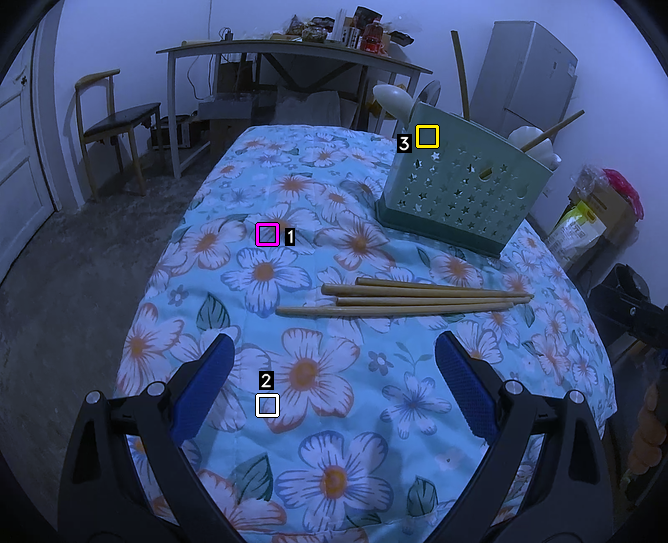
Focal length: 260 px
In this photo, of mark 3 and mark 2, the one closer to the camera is mark 2.
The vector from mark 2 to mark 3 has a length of 24.9 cm.
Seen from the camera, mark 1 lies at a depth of 21.7 cm.
